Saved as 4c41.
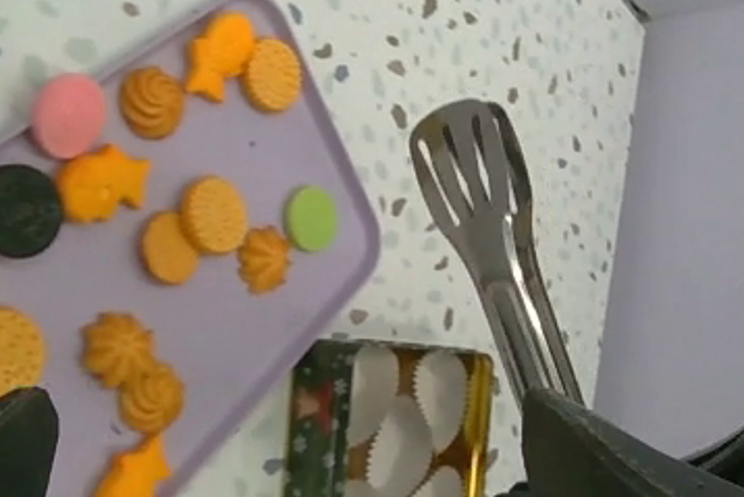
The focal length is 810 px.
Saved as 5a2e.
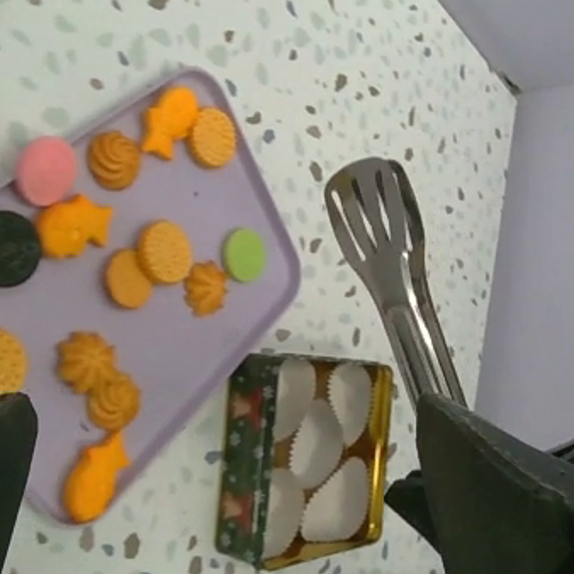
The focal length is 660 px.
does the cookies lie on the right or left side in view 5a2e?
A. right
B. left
B
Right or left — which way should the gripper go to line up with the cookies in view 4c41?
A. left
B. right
A
